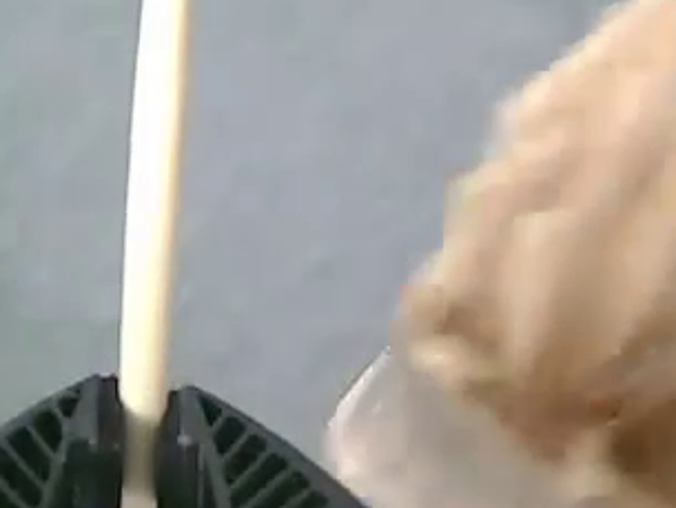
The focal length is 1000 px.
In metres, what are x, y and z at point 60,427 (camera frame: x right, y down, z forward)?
(-0.033, 0.021, 0.118)

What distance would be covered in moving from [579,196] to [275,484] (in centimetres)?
8.6

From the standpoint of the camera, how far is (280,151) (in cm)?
37.1

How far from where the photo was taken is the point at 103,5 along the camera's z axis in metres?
0.381

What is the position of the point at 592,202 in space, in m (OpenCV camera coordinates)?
(0.042, -0.009, 0.174)

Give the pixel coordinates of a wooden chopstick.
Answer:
[147, 140]

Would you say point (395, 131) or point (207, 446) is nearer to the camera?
point (207, 446)

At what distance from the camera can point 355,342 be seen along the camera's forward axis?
35.2cm

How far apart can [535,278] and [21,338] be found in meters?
0.218

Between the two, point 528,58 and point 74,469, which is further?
point 528,58

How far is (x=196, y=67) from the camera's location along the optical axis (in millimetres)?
377

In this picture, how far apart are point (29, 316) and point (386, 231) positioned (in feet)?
0.430

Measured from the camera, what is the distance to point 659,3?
182 millimetres

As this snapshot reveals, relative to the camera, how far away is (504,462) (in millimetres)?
211

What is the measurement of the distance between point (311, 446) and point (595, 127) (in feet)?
0.636

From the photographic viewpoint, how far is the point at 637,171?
176 millimetres

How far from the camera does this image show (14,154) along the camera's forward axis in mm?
359

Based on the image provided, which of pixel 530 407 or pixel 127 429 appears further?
pixel 530 407
